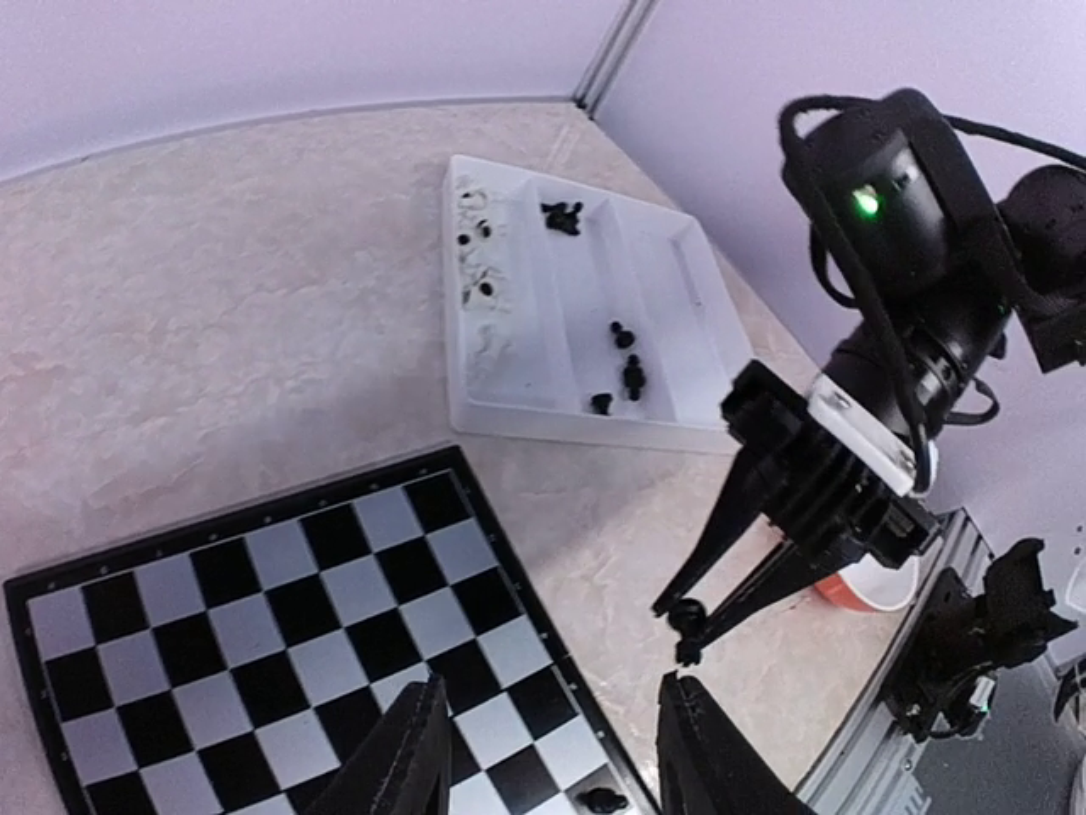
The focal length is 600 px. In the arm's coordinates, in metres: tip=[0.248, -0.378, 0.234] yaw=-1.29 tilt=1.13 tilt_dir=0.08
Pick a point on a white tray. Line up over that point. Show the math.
White tray: pixel (530, 340)
Where the gripper would land: (378, 753)
Offset right in the picture ≈ 0.079 m
Offset up in the picture ≈ 0.296 m
Picture right, in the arm's axes = (cos(yaw), sin(yaw)) = (cos(-1.29), sin(-1.29)) = (0.277, -0.961)
Picture up, in the arm's axes = (-sin(yaw), cos(yaw)) = (0.961, 0.277)
Move = offset right · picture right + offset up · picture up = 0.079 · (0.277, -0.961) + 0.296 · (0.961, 0.277) = (0.306, 0.006) m
New position = tip + move = (0.248, -0.378) + (0.306, 0.006) = (0.554, -0.372) m
Length of the move = √(0.306² + 0.006²) = 0.306 m
Already lined up (within 0.02 m)? 0.306 ≥ 0.02, so no
